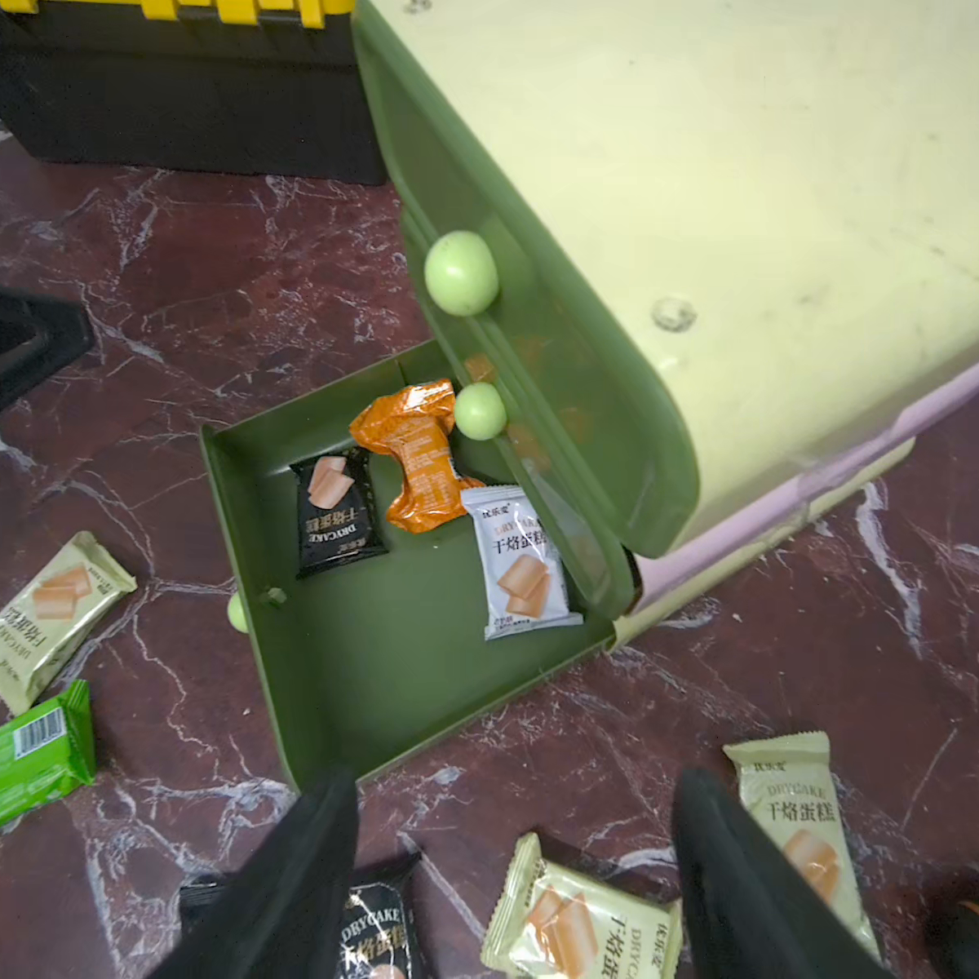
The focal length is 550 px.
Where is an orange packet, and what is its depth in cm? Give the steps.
Location: (402, 426)
Edge pixels: (395, 393), (444, 522)
Apparent span = sqrt((444 - 395)**2 + (522 - 393)**2) = 138 px
Actual span ~ 8.5 cm
Distance = focal length * actual span / apparent span = 550 * 8.5 / 138 = 33.9 cm
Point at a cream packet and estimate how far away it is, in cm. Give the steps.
Location: (37, 630)
Edge pixels: (18, 594), (78, 646)
Apparent span = sqrt((78 - 18)**2 + (646 - 594)**2) = 79 px
Actual span ~ 4.5 cm
Distance = focal length * actual span / apparent span = 550 * 4.5 / 79 = 31.3 cm
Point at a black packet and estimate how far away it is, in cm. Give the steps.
Location: (337, 532)
Edge pixels: (298, 517), (373, 503)
Apparent span = sqrt((373 - 298)**2 + (517 - 503)**2) = 76 px
Actual span ~ 4.6 cm
Distance = focal length * actual span / apparent span = 550 * 4.6 / 76 = 33.3 cm
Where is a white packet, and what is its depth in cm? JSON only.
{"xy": [527, 593], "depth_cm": 30.3}
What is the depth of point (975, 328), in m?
0.131
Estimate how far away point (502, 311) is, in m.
0.180
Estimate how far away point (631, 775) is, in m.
0.286
